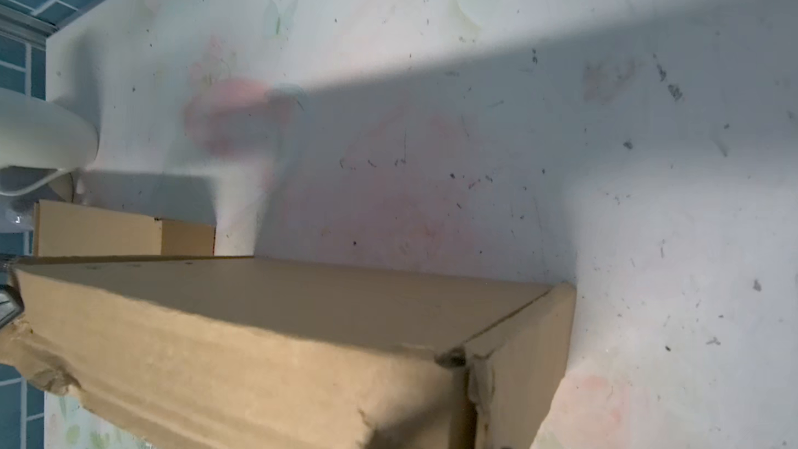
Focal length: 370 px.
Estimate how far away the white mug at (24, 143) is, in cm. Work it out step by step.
Real span ≈ 11.6 cm
Endpoints: (8, 196), (39, 100)
Span in the image = √((39 - 8)² + (196 - 100)²) = 101 px
Depth = focal length · real span / span in the image = 370 · 11.6 / 101 = 42.5 cm
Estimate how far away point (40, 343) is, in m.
0.203
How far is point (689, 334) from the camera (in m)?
0.197
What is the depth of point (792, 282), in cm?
17.8
